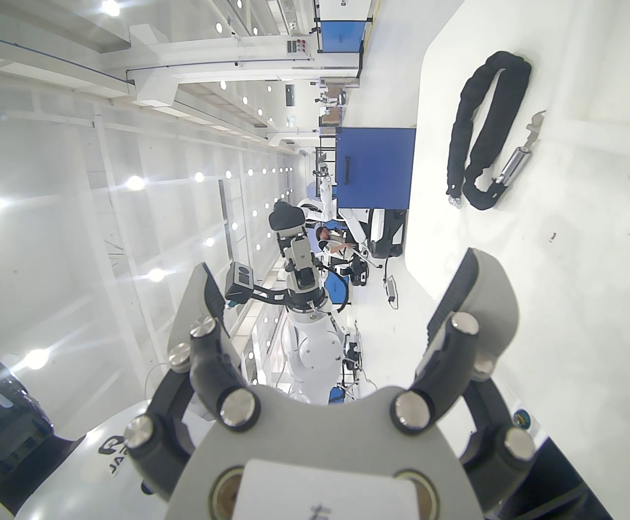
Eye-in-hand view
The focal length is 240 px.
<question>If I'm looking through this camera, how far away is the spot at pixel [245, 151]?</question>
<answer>6.120 m.</answer>
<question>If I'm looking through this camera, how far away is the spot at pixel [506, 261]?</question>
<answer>0.316 m.</answer>
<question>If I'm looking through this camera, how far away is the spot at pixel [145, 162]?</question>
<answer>3.561 m.</answer>
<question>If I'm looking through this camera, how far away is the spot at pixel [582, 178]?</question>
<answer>0.216 m.</answer>
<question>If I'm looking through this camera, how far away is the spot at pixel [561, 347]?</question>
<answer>0.225 m.</answer>
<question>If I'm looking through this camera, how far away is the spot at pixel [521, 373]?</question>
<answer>0.272 m.</answer>
